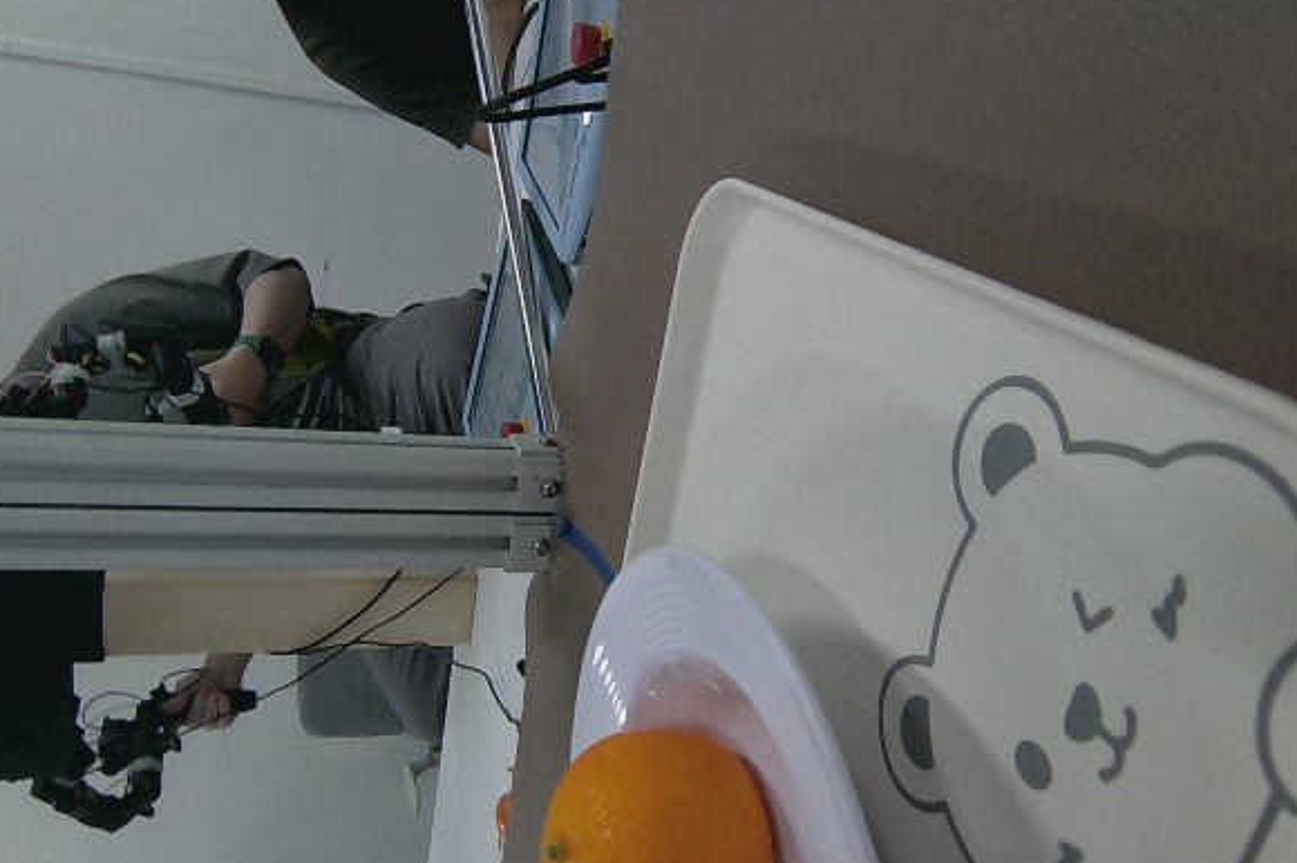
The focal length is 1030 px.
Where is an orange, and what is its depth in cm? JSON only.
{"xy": [656, 841], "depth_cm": 25.8}
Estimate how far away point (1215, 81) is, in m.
0.172
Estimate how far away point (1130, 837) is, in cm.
18.2
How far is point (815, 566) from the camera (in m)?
0.288
